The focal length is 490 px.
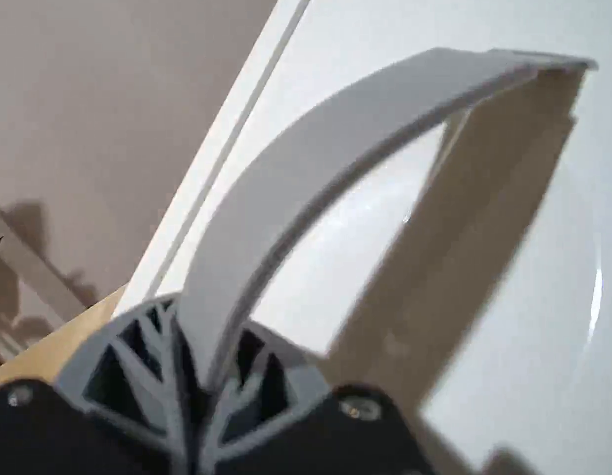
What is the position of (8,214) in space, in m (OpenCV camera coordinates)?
(-1.007, -0.056, 1.487)

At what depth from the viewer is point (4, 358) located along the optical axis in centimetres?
152.6

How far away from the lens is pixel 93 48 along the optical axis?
1.329 metres

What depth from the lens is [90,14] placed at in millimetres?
1281

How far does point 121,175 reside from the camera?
1531 millimetres

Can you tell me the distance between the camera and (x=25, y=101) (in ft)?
4.399

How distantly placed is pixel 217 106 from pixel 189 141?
0.239m

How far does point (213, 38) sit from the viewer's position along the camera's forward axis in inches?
49.76

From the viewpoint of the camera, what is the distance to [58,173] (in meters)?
1.471

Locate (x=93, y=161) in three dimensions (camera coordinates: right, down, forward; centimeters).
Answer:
(-68.8, -23.7, 148.5)

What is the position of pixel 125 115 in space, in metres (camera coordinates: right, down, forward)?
(-0.564, -0.384, 1.447)

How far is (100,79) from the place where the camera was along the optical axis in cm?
137.5

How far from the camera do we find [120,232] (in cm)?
162.1
